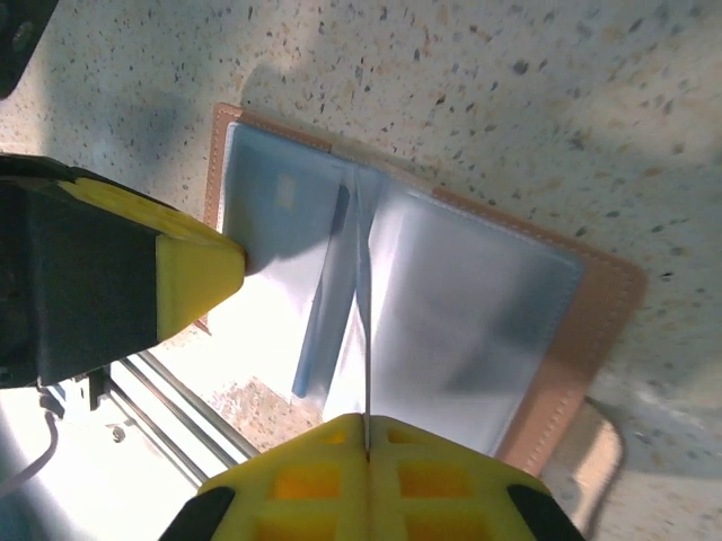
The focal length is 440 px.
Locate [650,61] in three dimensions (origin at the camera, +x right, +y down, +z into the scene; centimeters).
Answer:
(6.4, -4.8, 9.7)

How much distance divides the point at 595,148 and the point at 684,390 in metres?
0.063

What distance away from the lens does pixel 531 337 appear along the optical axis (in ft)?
0.381

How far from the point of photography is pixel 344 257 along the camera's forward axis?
0.482 feet

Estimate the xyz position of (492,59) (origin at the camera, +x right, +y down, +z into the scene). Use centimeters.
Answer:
(3.4, -5.7, 11.6)

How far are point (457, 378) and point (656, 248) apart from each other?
62 mm

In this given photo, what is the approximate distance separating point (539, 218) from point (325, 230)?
67 millimetres

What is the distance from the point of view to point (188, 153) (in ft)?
0.653

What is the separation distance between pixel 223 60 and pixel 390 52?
0.255 feet

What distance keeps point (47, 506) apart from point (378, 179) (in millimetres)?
545

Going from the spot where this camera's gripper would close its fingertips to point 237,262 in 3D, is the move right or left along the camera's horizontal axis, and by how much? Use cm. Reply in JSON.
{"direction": "left", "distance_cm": 4.7}

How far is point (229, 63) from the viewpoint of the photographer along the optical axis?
0.172 meters

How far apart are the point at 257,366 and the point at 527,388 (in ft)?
0.408

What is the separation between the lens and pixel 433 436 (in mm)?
79

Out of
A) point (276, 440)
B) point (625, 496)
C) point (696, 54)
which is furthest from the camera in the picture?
point (276, 440)

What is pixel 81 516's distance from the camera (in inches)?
15.94

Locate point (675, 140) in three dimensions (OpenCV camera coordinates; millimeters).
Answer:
(70, -30, 97)

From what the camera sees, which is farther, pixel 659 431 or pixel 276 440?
pixel 276 440

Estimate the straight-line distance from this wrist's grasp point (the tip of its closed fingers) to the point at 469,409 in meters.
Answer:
0.049

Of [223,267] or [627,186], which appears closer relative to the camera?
[627,186]

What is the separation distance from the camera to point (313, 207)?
148mm

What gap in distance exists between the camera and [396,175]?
0.137 metres

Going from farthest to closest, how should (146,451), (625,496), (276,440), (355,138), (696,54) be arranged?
(146,451)
(276,440)
(355,138)
(625,496)
(696,54)

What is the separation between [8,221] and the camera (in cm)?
11.9

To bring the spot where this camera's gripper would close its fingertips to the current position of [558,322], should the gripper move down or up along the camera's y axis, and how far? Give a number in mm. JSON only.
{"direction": "up", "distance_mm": 22}

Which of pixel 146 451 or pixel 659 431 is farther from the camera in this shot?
pixel 146 451

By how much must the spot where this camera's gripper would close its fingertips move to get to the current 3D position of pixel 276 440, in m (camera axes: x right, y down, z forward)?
(-0.041, 0.043, 0.113)
